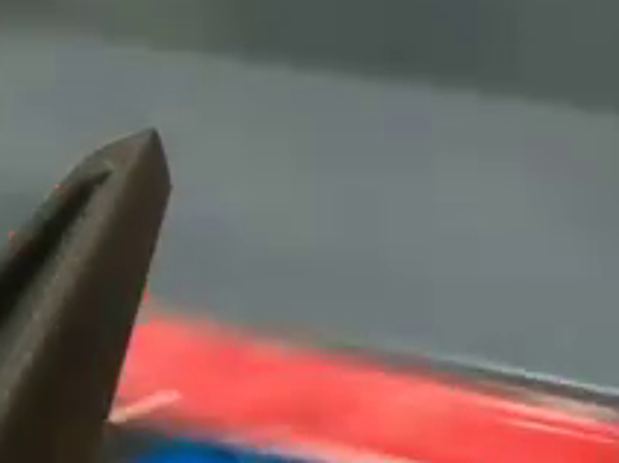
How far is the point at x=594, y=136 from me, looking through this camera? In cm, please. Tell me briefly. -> Depth: 38 centimeters.
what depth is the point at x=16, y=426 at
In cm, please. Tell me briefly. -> Its depth is about 9 centimeters.
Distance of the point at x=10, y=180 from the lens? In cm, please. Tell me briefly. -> Roughly 42 centimeters.
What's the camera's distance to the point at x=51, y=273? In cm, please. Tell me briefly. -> Roughly 10 centimeters.
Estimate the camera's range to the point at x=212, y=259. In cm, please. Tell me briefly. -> It's about 37 centimeters away.
